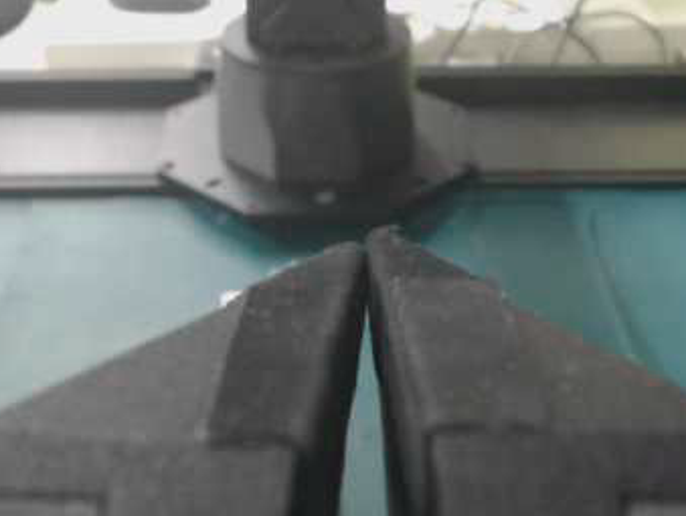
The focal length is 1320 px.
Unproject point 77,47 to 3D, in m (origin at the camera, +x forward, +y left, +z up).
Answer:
(1.199, 0.243, 0.193)

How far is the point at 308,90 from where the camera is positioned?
714 mm

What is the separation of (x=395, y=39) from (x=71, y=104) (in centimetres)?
26.5

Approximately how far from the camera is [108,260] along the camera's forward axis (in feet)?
2.354

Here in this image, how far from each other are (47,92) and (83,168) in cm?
10.8

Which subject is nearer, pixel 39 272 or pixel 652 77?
pixel 39 272

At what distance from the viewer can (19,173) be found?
31.74 inches

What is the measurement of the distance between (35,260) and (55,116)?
0.626ft

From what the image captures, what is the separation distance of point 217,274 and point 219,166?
9.0cm

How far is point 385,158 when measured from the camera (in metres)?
0.756

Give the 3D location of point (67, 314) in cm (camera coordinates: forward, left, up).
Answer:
(67.2, 14.1, -2.9)

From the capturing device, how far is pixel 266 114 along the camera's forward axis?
0.730m

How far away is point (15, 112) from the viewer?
34.77 inches

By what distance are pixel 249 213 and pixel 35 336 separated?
0.142 m

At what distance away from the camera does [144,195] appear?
782 mm

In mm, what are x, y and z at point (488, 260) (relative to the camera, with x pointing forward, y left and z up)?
(728, -80, -1)

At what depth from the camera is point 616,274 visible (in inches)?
28.30

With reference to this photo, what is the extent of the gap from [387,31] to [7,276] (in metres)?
0.248

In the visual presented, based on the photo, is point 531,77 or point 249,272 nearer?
point 249,272

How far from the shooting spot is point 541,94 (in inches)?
36.31
